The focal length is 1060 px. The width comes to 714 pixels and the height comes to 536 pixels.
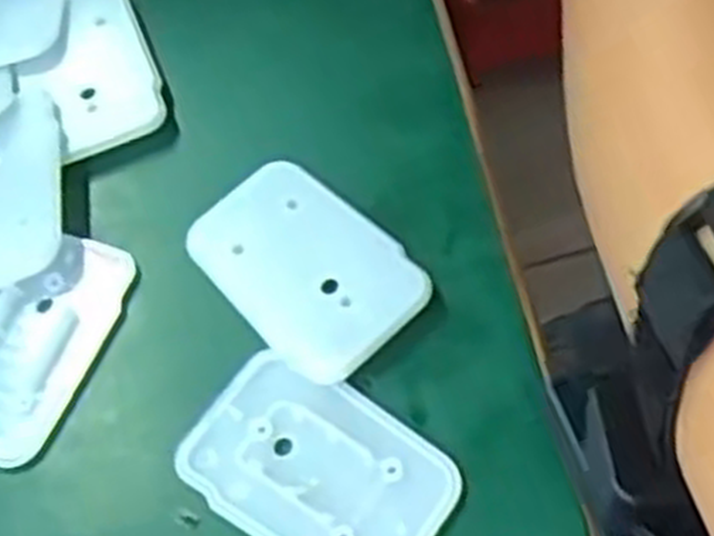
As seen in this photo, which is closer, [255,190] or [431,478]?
[431,478]

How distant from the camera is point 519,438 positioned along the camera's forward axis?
10.75 inches

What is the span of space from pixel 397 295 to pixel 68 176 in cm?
11.7

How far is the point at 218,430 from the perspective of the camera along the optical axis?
28.7 cm

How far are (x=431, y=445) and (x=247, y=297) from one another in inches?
2.68

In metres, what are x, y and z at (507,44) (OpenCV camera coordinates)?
(0.160, -0.237, 1.110)

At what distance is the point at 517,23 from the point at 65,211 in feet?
2.802

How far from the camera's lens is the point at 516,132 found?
45.24 inches

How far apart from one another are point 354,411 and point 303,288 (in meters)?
0.039

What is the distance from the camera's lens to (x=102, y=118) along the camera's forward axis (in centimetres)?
34.0

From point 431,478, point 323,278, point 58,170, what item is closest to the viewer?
point 431,478

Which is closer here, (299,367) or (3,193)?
(299,367)

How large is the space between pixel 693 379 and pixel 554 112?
98.8cm

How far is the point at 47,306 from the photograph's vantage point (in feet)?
1.039

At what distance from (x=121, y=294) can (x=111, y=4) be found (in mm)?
112

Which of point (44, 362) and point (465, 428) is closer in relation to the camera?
point (465, 428)

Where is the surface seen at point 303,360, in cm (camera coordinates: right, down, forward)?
(-1.4, 2.5, 29.1)

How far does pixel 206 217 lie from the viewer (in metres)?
0.313

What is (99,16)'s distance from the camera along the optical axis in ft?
1.193

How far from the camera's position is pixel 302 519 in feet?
0.884

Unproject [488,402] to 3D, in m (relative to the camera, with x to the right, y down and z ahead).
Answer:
(0.035, 0.035, 0.280)

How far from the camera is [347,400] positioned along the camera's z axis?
0.931 feet

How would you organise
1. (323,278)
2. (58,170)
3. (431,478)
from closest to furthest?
(431,478) < (323,278) < (58,170)
